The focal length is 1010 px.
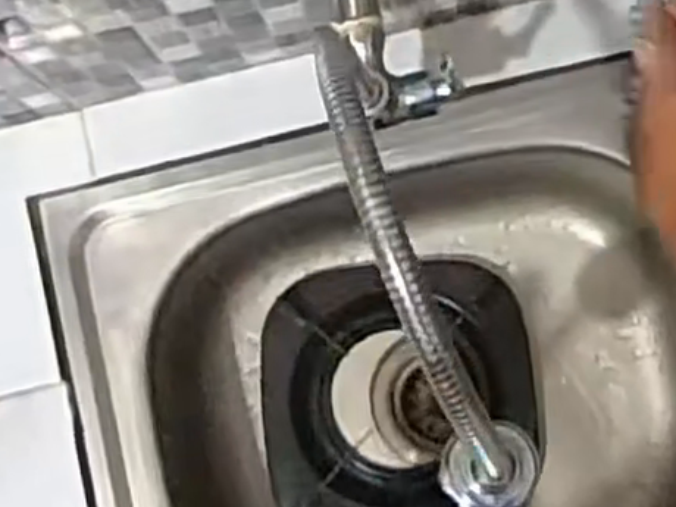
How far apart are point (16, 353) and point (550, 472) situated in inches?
16.31

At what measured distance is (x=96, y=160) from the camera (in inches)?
28.20

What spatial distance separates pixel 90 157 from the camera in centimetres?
71.6

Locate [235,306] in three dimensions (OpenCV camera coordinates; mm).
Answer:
(-84, 43, 834)

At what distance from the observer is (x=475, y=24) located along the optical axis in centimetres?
70.8

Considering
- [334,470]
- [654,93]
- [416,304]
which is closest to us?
[416,304]

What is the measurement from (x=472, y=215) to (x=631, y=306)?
14.6 cm

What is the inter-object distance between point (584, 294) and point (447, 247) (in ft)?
0.383

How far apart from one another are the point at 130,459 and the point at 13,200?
0.197m

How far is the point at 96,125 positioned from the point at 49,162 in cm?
4.1

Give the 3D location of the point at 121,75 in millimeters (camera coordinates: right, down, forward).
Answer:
(-144, -118, 679)

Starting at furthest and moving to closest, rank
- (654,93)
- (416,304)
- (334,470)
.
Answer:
(334,470), (654,93), (416,304)

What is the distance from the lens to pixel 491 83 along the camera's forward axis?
70.1 centimetres

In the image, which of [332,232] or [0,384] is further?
[332,232]

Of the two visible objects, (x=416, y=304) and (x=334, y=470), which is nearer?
(x=416, y=304)

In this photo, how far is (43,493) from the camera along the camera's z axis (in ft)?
2.252

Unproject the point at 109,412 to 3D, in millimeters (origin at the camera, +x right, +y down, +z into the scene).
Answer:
(-157, 109, 700)

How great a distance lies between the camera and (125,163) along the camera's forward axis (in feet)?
2.363

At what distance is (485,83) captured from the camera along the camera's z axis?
70.1 centimetres

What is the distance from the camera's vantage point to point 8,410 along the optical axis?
2.290 feet

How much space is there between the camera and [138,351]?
0.707 metres

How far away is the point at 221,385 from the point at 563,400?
0.273m

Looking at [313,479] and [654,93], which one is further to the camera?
[313,479]
